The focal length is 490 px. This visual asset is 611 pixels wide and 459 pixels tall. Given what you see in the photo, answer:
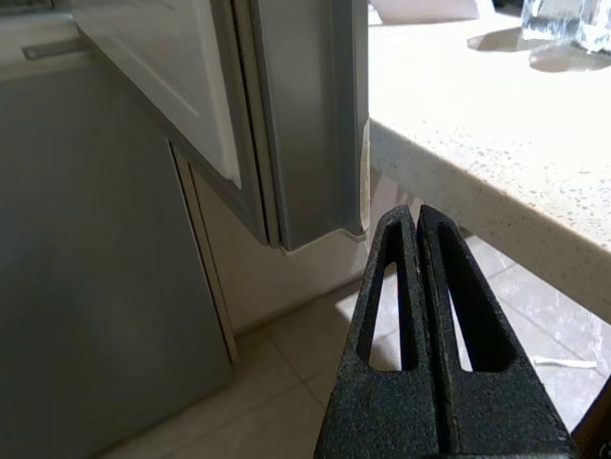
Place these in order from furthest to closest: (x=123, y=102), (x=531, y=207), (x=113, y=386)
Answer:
1. (x=113, y=386)
2. (x=123, y=102)
3. (x=531, y=207)

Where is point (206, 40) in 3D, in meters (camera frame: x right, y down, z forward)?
(-0.053, -0.103, 0.283)

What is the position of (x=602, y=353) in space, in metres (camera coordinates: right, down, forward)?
(0.744, 0.313, 1.163)

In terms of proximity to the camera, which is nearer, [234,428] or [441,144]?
[441,144]

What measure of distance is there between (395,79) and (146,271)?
0.647 m

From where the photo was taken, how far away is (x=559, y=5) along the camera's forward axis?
502mm

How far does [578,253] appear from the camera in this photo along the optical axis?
0.248m

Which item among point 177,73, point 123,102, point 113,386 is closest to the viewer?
point 177,73

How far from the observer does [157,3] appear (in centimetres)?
34.6

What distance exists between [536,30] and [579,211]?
35.4 centimetres

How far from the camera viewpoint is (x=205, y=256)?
1.005 meters

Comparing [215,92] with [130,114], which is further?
[130,114]

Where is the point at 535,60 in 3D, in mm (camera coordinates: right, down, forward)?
(225, -166, 465)

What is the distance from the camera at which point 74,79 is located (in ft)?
2.408

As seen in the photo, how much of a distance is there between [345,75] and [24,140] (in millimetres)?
617

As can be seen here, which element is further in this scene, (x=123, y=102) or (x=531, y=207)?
(x=123, y=102)

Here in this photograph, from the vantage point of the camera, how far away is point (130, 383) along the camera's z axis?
104.6 cm

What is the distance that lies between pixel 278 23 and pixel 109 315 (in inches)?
31.83

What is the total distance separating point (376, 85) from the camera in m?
0.433

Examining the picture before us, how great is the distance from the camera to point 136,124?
0.802m

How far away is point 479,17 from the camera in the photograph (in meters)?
0.587

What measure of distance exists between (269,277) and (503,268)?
2.372 ft

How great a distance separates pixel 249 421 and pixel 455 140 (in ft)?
3.183
